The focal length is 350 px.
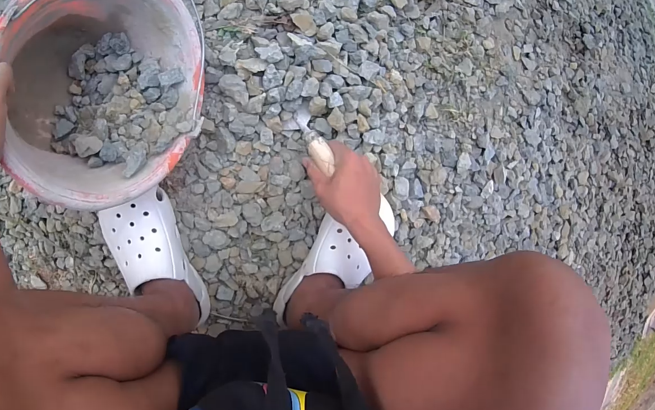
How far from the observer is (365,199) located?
0.436 metres

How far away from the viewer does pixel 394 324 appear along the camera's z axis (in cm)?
20.8

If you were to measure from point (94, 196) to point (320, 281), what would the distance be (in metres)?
0.313

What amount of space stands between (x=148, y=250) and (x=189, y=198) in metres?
0.106

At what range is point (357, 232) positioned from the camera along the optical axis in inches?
16.57

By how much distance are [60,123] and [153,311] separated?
0.264m

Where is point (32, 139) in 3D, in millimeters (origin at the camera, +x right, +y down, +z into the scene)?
(-360, -88, 305)

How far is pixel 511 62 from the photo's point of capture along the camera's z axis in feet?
1.814

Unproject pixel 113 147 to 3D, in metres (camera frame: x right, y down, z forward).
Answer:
(-0.233, -0.066, 0.323)

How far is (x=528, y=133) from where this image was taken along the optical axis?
0.578 meters

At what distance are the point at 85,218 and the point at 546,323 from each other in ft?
1.837

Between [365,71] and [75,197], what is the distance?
40.7 centimetres

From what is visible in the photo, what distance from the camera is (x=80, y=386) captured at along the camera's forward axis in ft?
0.399

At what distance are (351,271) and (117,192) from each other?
1.080 feet

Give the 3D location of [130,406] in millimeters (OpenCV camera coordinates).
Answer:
(-103, 110, 141)

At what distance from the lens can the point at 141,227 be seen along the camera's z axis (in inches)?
16.04

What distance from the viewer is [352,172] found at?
1.442 feet

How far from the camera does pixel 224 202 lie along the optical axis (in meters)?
0.495
